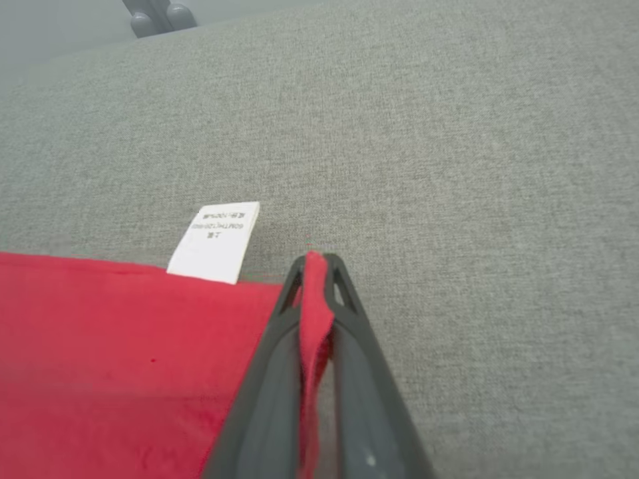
the spot at pixel 55,455 camera range - 12 centimetres
the spot at pixel 10,316 camera depth - 15 centimetres
the spot at pixel 394,100 depth estimate - 18 centimetres
